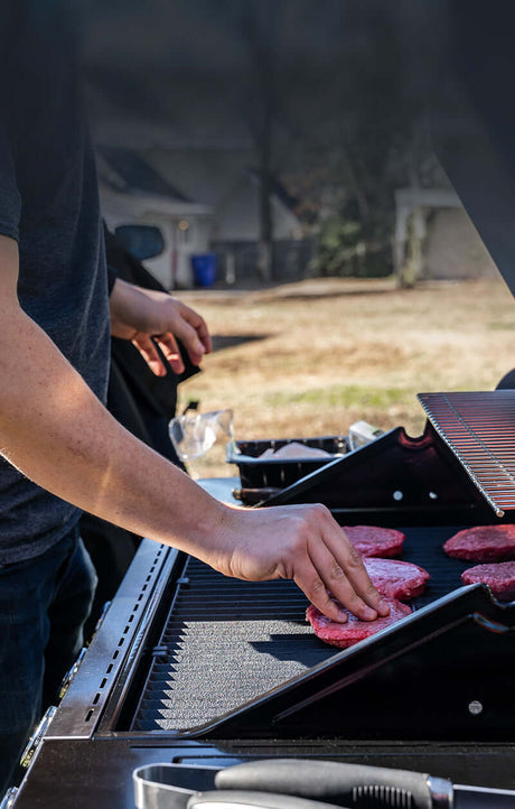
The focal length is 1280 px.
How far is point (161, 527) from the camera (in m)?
1.241
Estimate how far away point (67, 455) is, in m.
1.220
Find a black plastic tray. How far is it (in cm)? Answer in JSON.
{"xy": [281, 466], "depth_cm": 176.6}
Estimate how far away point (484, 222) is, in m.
1.625
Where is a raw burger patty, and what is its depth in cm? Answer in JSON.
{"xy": [353, 624], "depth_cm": 134.9}
